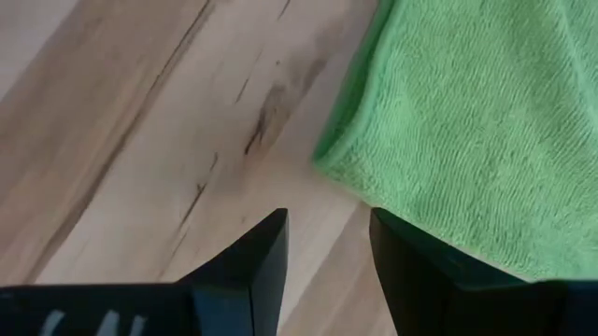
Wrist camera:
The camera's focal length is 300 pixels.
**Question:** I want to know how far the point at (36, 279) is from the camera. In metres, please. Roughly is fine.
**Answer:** 0.11 m

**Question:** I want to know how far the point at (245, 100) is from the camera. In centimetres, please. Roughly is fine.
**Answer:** 12 cm

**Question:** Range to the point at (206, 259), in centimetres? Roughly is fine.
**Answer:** 12 cm

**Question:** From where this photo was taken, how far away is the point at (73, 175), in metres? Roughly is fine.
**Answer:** 0.11 m

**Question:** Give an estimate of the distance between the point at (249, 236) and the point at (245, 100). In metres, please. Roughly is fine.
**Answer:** 0.06 m

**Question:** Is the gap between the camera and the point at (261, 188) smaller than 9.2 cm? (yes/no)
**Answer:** no

